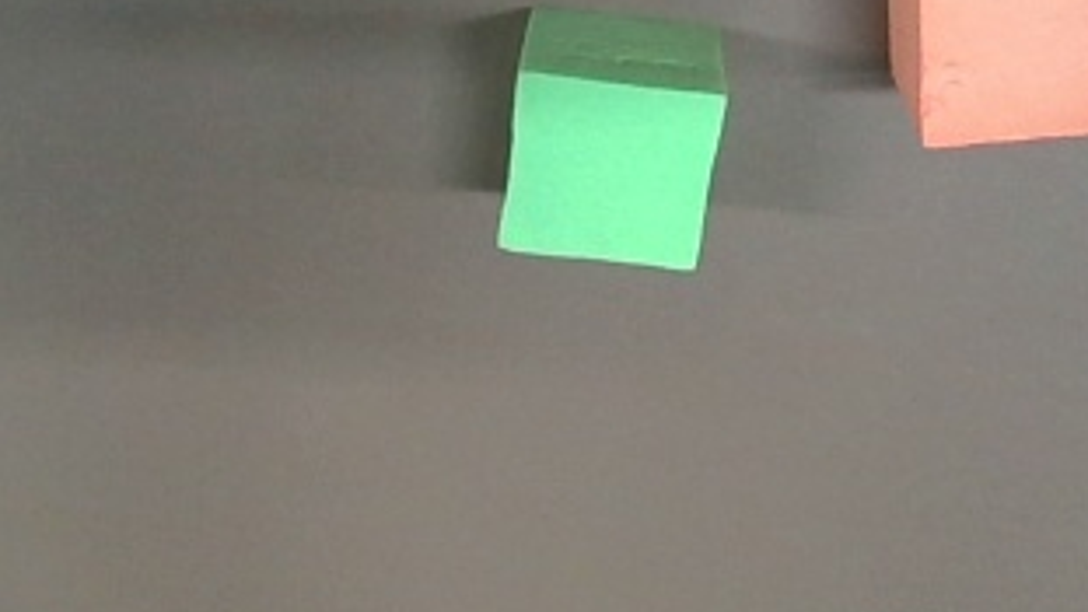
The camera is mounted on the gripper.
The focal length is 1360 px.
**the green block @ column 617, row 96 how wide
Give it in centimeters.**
Approximately 5.8 centimeters.

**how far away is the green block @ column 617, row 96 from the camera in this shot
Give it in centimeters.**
Approximately 38.5 centimeters.

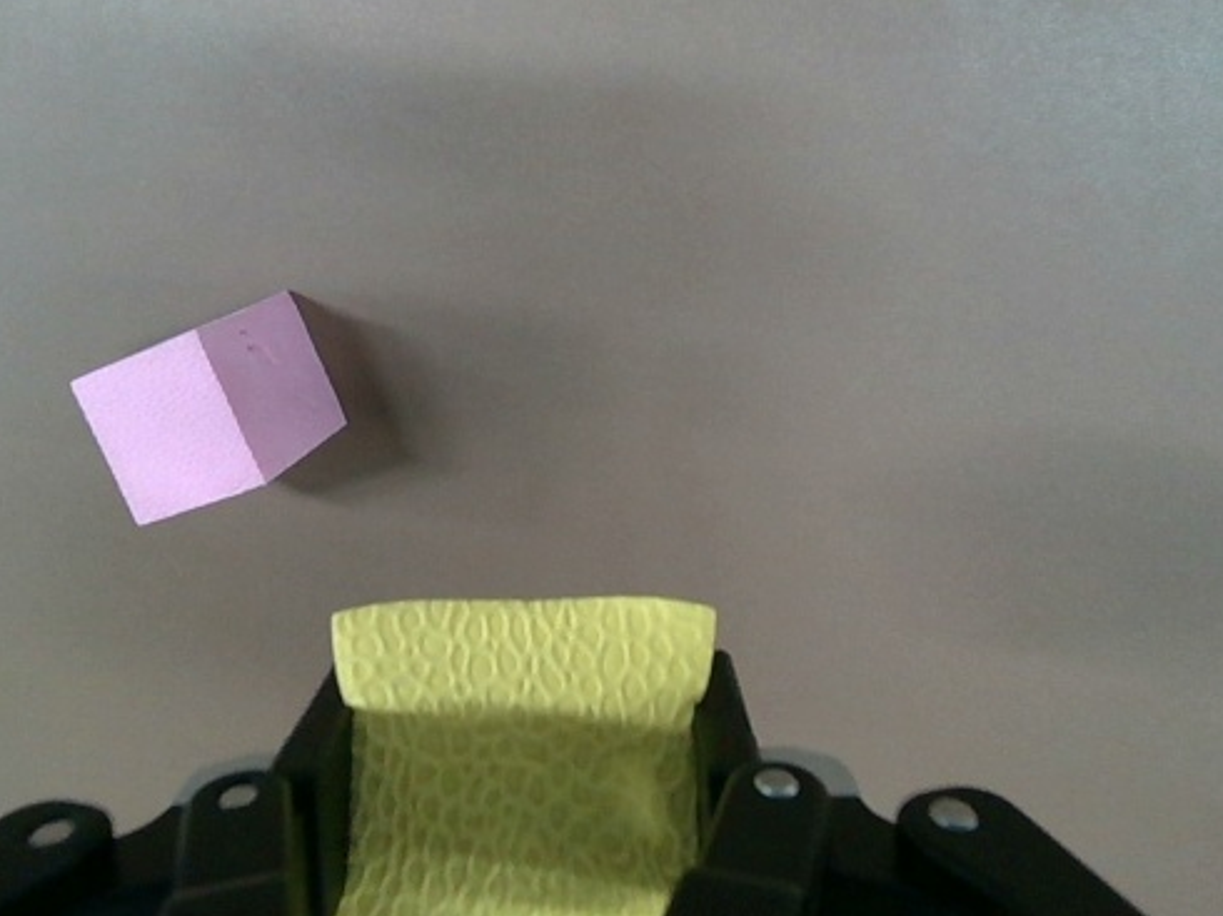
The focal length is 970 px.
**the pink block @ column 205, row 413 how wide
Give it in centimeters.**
Approximately 5.9 centimeters.

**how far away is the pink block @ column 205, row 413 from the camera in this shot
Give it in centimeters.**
Approximately 33.6 centimeters.

